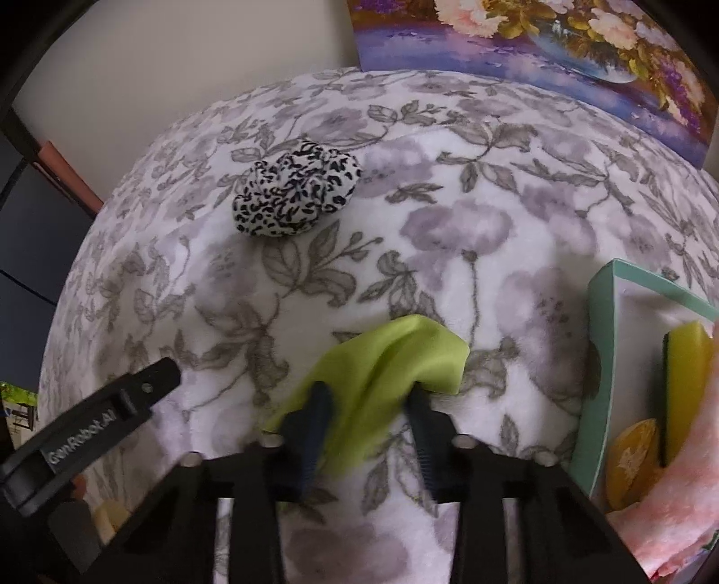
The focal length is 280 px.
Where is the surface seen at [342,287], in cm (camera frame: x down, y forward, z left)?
(-1.6, 15.3, 1.2)

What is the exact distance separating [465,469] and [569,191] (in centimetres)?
20.0

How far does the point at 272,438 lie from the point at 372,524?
7.6cm

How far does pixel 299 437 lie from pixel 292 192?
134mm

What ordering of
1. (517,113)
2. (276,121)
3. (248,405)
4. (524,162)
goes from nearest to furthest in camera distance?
(248,405), (524,162), (517,113), (276,121)

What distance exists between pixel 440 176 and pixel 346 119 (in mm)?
130

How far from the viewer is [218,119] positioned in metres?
0.31

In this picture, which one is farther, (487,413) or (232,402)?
(232,402)

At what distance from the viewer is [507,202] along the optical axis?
0.499ft

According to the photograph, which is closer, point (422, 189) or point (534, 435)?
point (534, 435)

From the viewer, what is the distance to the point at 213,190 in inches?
8.72

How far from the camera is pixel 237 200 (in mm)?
162

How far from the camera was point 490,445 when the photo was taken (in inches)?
4.32

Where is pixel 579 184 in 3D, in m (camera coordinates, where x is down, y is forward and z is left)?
(-0.102, 0.147, -0.167)

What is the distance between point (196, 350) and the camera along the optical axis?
6.23 inches

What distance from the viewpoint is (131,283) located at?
0.20 meters

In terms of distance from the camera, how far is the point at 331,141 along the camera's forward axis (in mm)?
209
